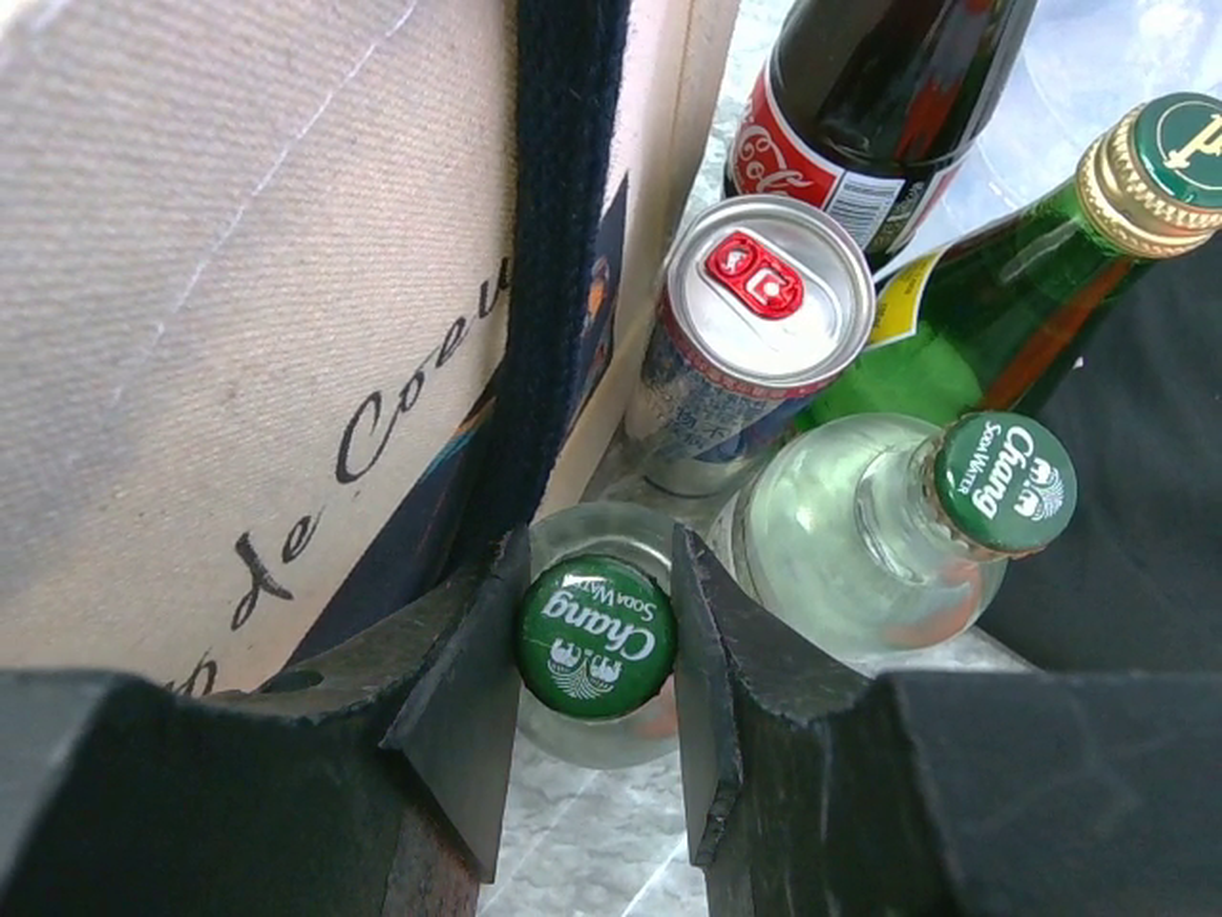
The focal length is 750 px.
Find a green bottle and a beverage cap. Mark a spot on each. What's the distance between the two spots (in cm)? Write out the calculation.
Green bottle: pixel (986, 319), depth ≈ 18.7 cm
Beverage cap: pixel (596, 621), depth ≈ 11.7 cm
Gap in the image plane ≈ 11.2 cm
Depth gap = 18.7 − 11.7 = 7.0 cm
Total distance = √(gap in the image plane² + depth gap²) = √(11.2² + 7.0²) = 13.2 cm
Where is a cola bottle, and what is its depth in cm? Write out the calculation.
Position in the image: (875, 94)
Edges: (773, 50), (970, 142)
Apparent span = √((970 − 773)² + (142 − 50)²) = 217 px
Physical span ≈ 5.2 cm
Distance from the camera = focal length × physical span ÷ apparent span = 750 × 5.2 ÷ 217 = 18.0 cm
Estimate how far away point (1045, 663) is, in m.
0.285
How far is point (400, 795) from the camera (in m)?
0.073
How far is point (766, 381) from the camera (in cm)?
17.7
